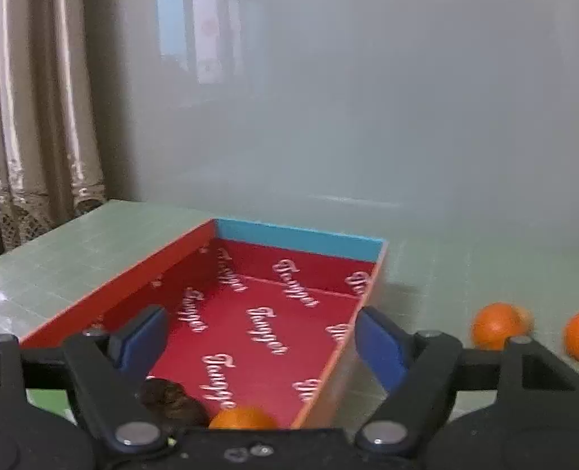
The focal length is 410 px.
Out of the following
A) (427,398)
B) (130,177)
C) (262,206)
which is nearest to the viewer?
(427,398)

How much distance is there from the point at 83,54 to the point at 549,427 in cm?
71.4

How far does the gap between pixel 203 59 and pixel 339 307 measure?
40.6 cm

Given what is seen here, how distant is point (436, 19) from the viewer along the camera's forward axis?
16.31 inches

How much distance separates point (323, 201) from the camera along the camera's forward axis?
1.819 feet

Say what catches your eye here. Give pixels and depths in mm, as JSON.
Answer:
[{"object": "dark brown fruit", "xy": [172, 401], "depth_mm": 210}, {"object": "shallow red box", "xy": [273, 327], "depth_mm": 319}]

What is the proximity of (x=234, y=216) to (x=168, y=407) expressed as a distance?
423 millimetres

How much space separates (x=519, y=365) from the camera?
76mm

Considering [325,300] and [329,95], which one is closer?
[325,300]

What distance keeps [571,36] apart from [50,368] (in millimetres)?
524

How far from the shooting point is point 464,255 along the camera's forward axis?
41.9cm

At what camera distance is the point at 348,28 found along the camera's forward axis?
1.508 feet

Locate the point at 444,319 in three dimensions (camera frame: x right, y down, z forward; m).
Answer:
(0.126, 0.070, 0.323)

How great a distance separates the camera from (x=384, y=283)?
38.2cm

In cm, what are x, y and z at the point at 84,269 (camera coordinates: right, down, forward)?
(-21.8, 3.9, 41.2)

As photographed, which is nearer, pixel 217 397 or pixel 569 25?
pixel 217 397

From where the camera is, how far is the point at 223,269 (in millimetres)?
401

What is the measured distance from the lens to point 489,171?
45.1cm
